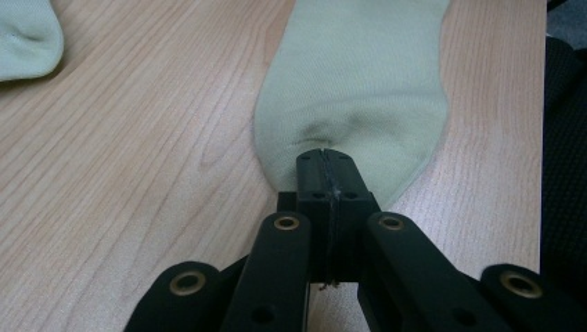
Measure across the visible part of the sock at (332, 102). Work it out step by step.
Physical span ≈ 8.3 cm
Opposite edges: (258, 101), (446, 104)
Span in the image = √((446 - 258)² + (104 - 101)²) = 188 px
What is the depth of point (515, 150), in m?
0.128
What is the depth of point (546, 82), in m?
0.165
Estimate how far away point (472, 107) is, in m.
0.137
